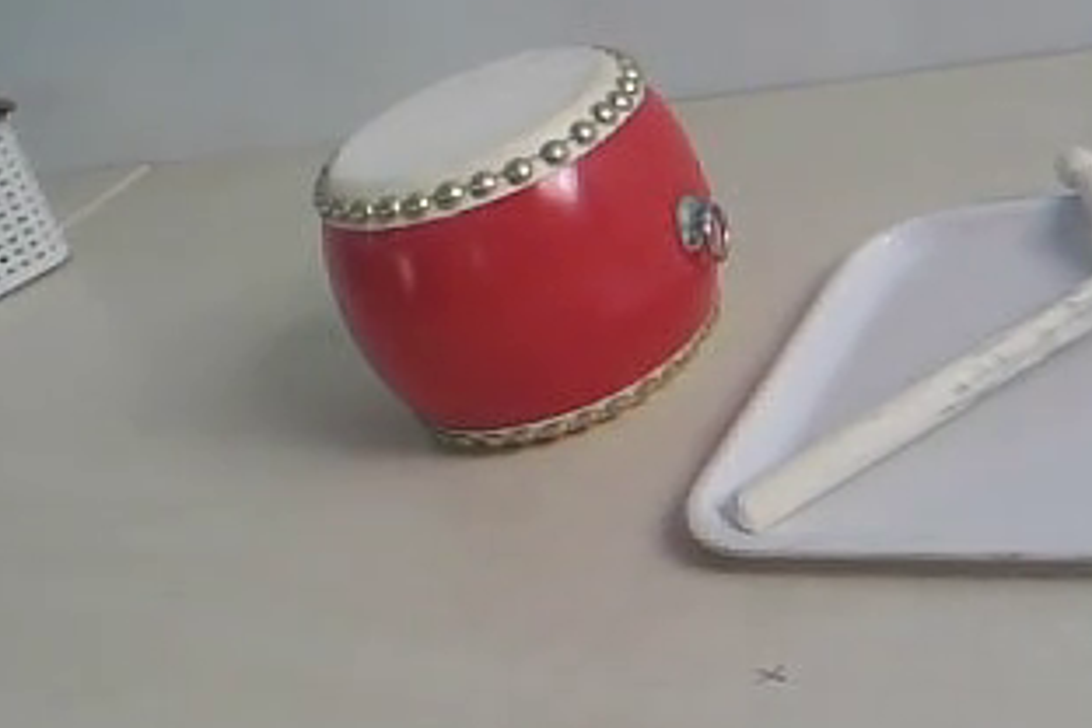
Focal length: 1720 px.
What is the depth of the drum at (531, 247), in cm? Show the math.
Actual size ≈ 13.4 cm
Edge pixels: (354, 336), (695, 165)
Apparent size = √((695 − 354)² + (336 − 165)²) = 381 px
Distance from the camera = focal length × actual size ÷ apparent size = 1720 × 13.4 ÷ 381 = 60.5 cm
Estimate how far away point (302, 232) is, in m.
0.929
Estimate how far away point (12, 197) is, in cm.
102.7
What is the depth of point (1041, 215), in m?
0.613
